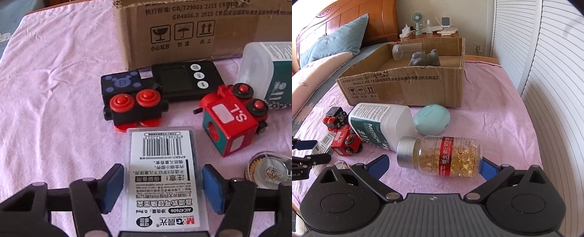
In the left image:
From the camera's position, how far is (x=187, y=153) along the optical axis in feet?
0.534

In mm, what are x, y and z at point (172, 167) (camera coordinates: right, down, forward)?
(18, 34, 156)

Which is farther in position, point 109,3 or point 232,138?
point 109,3

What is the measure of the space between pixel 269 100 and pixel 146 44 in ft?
0.423

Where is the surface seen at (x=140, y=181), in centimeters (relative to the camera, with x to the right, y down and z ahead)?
(-0.4, 4.2, 15.1)

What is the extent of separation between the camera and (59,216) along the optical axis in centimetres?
14.5

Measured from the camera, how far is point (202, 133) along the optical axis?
0.187 metres

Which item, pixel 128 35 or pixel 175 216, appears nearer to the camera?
pixel 175 216

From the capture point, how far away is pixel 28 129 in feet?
0.655

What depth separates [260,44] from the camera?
0.166m

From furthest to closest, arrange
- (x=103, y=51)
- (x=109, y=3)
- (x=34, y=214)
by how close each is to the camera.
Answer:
(x=109, y=3), (x=103, y=51), (x=34, y=214)

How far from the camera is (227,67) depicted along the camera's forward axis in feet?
0.800

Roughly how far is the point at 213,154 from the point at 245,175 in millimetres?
31

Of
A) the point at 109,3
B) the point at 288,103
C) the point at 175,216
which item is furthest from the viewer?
the point at 109,3

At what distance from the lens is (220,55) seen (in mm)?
247

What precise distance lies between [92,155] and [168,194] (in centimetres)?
7.2

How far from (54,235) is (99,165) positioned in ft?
0.380

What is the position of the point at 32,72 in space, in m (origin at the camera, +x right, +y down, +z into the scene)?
(-0.141, -0.056, 0.256)

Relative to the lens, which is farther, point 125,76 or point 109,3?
point 109,3

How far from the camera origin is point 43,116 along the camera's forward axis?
20.9cm

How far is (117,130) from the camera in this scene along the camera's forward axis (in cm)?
19.1

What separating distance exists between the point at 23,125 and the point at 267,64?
0.227 metres

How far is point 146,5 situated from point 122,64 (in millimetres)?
83
